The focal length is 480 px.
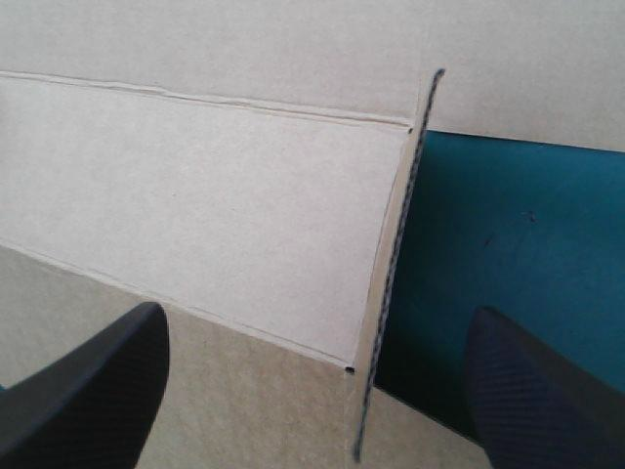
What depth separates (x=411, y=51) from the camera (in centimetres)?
19.1

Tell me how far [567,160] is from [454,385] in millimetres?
104

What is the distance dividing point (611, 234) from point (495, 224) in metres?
0.038

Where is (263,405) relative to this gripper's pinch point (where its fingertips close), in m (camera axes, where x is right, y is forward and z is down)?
(-0.028, 0.151, 0.077)

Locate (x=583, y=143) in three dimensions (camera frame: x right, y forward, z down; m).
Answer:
(0.094, 0.169, -0.024)

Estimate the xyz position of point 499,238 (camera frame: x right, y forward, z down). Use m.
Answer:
(0.073, 0.189, 0.011)

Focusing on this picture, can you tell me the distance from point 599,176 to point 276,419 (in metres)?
0.202

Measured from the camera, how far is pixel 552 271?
0.182m

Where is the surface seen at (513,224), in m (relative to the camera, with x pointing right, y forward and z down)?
(0.077, 0.185, 0.005)

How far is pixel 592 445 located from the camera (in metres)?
0.071

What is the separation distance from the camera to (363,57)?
202 millimetres

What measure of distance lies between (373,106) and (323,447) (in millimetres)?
179

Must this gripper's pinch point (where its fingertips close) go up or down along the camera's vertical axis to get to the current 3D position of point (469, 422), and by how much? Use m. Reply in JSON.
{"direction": "down", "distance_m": 0.057}

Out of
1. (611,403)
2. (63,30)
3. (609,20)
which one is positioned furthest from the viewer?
(63,30)

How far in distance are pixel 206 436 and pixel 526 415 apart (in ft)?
0.846

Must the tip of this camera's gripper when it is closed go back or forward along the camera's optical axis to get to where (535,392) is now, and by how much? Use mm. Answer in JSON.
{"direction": "back", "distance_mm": 34}

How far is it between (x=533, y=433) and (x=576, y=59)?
12.9 cm

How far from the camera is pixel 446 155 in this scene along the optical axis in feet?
0.631

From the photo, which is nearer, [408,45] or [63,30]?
[408,45]

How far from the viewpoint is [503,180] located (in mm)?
184

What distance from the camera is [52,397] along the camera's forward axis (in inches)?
3.02

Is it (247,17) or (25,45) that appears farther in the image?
(25,45)

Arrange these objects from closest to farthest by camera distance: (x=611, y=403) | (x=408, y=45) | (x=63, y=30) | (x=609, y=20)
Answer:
1. (x=611, y=403)
2. (x=609, y=20)
3. (x=408, y=45)
4. (x=63, y=30)

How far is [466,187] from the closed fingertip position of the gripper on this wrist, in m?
0.101

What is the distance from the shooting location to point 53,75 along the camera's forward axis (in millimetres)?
298

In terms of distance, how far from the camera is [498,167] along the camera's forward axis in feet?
0.604

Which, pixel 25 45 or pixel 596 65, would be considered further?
pixel 25 45
